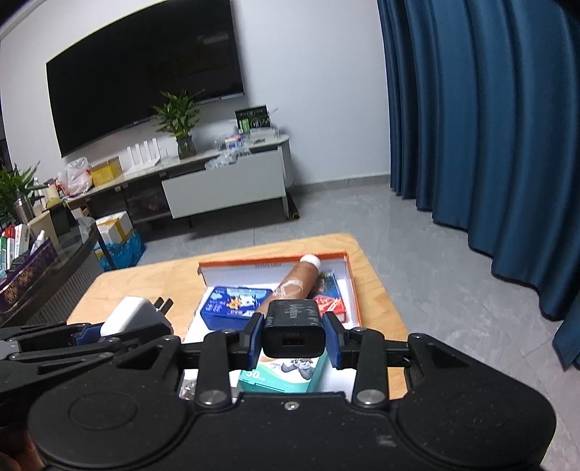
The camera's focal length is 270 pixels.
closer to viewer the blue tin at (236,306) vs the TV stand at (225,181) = the blue tin
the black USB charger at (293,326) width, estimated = 2.7 cm
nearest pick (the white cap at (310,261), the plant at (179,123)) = the white cap
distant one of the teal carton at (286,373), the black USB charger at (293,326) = the teal carton
